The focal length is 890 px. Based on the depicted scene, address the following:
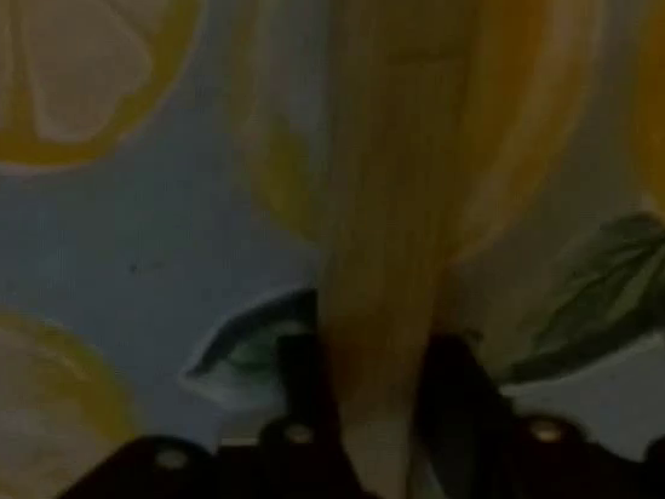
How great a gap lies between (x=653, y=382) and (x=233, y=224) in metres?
0.090

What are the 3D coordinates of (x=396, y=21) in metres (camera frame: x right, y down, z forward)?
(0.010, -0.037, 0.147)

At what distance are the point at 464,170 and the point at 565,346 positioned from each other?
0.140 ft

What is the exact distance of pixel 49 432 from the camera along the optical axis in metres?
0.178

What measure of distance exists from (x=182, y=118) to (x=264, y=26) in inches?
0.85

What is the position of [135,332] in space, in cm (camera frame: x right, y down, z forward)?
(-3.9, 1.6, 17.2)

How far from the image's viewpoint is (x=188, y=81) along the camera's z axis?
0.157m

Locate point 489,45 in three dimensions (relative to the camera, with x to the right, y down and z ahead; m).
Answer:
(0.027, -0.036, 0.162)

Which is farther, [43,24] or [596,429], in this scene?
[596,429]

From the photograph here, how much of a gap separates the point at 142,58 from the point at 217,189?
2.7 cm

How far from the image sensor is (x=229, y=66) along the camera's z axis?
0.157 metres

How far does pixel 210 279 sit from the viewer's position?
170 millimetres

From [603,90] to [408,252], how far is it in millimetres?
45

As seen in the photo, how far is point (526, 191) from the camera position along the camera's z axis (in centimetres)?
17.1

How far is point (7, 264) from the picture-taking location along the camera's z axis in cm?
16.5

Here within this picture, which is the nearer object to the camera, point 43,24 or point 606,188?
point 43,24

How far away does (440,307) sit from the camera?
17.7 cm

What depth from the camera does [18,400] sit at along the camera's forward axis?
175 mm

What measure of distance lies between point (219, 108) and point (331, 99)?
0.020 meters

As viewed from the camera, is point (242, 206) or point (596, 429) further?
point (596, 429)

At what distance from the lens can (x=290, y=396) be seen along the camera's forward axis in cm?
14.6
